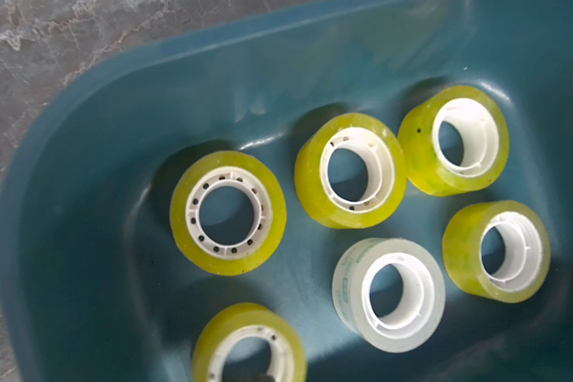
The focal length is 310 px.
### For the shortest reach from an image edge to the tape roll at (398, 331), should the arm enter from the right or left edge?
right

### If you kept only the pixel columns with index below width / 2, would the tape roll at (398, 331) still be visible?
no

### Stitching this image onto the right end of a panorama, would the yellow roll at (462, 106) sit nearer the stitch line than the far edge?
no

